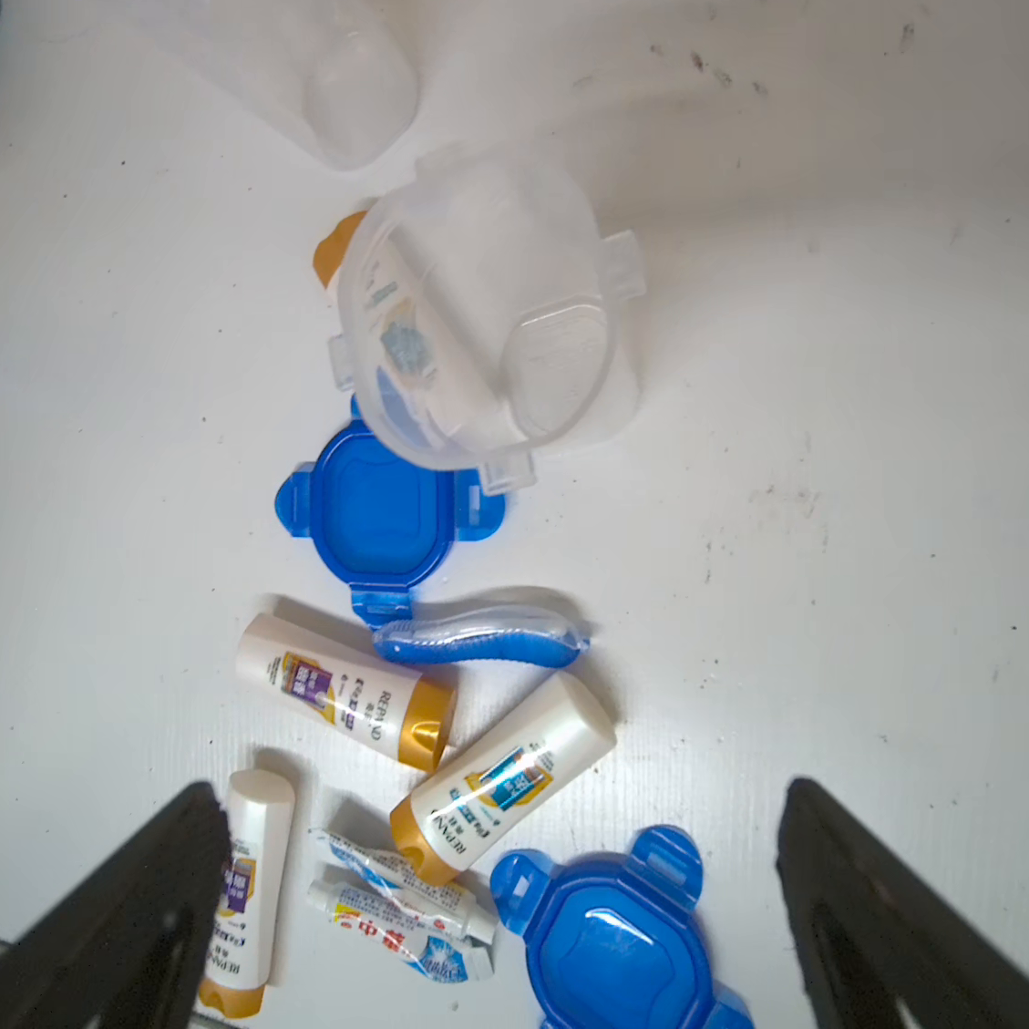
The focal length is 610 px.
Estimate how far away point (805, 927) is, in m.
0.09
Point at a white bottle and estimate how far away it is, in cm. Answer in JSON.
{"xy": [260, 795], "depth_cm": 32.8}
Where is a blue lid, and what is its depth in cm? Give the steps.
Position in the image: (618, 966)
Opposite edges: (529, 972), (694, 920)
Size in the image = √((694 − 529)² + (972 − 920)²) = 173 px
True size ≈ 8.5 cm
Depth = focal length × true size ÷ size in the image = 610 × 8.5 ÷ 173 = 30.0 cm
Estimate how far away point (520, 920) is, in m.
0.30
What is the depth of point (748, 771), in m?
0.28
